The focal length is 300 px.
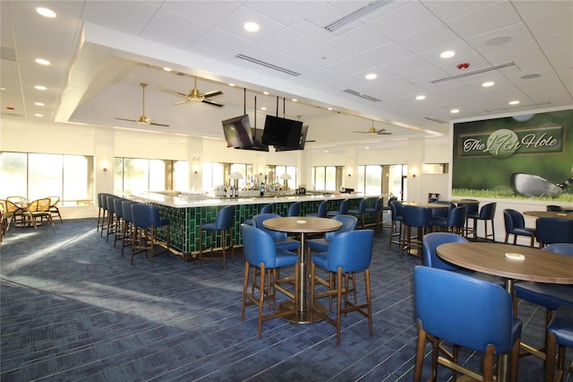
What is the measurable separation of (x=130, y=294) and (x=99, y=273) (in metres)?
1.14

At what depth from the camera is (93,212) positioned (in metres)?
10.7

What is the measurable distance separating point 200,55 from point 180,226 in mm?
2860

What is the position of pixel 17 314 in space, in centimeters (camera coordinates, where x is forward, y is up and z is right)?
(309, -126, -276)

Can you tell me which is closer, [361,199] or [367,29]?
[367,29]

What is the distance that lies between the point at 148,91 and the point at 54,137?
14.0 ft

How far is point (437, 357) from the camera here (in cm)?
213

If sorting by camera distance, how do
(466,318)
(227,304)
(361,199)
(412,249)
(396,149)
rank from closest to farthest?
(466,318)
(227,304)
(412,249)
(361,199)
(396,149)

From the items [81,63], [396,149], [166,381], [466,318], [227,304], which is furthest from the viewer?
[396,149]

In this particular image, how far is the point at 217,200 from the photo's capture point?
223 inches

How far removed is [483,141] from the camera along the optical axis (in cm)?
795

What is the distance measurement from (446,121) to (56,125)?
1243 cm

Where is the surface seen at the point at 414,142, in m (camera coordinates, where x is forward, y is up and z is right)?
(11.69, 1.89, 4.99)

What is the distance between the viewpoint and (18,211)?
833 cm

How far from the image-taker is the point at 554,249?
101 inches

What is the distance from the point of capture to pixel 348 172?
1393 centimetres

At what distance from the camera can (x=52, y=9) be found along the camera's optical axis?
3.22 m

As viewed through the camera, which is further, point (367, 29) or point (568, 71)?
point (568, 71)

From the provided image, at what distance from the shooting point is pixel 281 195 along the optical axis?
8.77 meters

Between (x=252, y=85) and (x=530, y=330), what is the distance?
491 cm

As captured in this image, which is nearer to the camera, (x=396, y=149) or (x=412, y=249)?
(x=412, y=249)

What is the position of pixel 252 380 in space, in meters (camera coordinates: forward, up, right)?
(2.17, -1.37, -0.24)

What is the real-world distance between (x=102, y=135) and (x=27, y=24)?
24.3 ft
